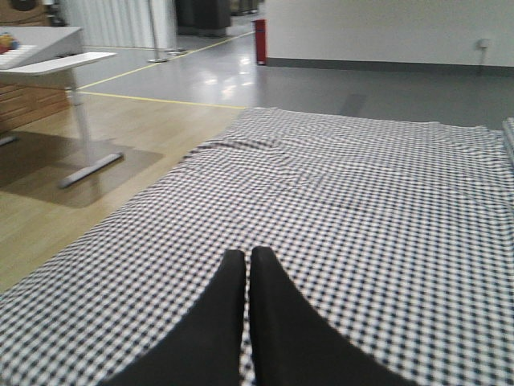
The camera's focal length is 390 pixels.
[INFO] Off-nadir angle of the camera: 62°
